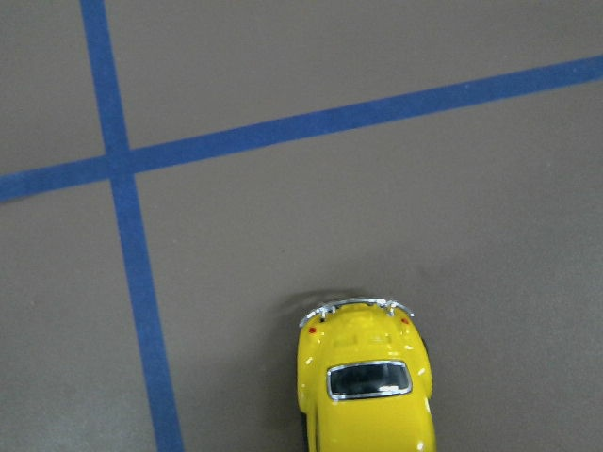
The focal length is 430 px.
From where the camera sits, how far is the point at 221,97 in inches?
7.06

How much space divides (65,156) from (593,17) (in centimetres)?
22.5

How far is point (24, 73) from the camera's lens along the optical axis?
7.20 inches

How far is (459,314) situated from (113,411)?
0.14 m

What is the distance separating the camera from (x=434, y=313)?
171 millimetres

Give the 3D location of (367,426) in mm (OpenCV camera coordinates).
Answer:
(20, 61, 132)

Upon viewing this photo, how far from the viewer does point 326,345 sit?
147 mm

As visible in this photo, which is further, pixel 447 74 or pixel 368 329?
pixel 447 74

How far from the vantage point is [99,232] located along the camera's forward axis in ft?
0.58

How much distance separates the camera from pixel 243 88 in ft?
0.59

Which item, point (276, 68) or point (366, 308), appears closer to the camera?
point (366, 308)

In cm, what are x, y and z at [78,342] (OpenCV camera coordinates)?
(-8.9, 4.7, 17.3)

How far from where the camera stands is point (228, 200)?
0.18m

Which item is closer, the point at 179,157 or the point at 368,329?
the point at 368,329

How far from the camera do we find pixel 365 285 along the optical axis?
0.565 feet

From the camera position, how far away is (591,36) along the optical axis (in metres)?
0.18

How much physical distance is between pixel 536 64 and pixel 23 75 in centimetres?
21.4

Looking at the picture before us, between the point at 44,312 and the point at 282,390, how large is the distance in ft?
0.33

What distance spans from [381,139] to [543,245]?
76 mm

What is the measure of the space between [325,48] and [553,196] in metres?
0.11

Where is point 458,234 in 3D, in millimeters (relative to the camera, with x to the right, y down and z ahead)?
(62, 4, 173)
